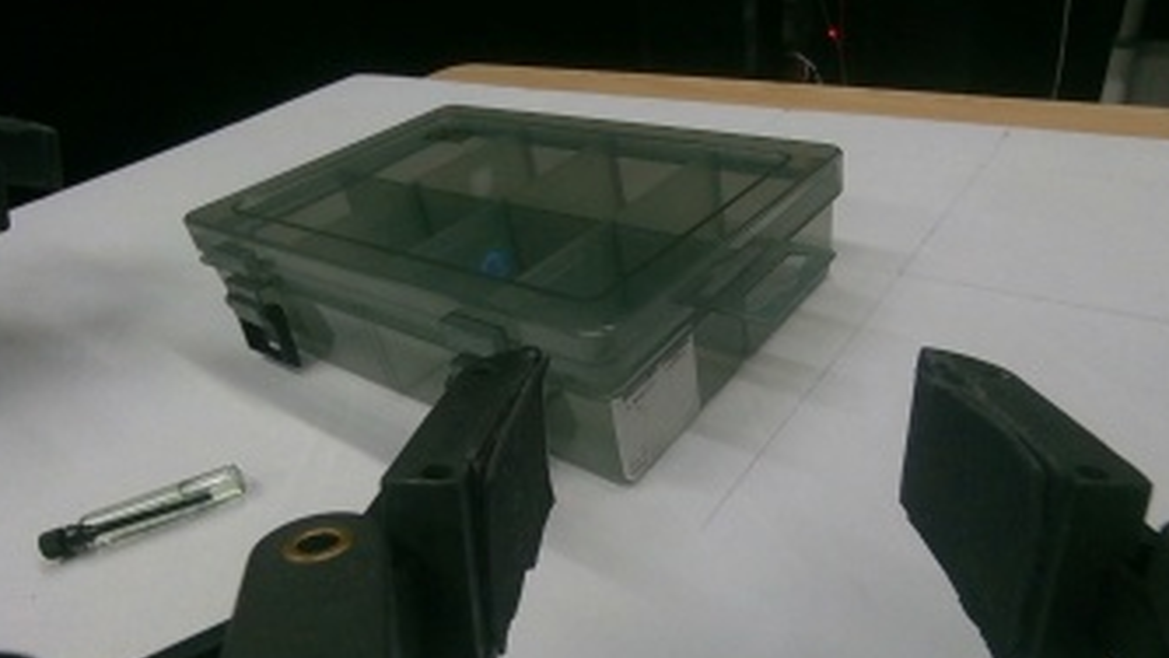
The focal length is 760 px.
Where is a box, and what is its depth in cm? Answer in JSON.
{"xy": [614, 243], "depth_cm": 23.5}
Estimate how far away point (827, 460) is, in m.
0.202
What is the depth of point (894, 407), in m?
0.216
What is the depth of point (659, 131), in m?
0.287
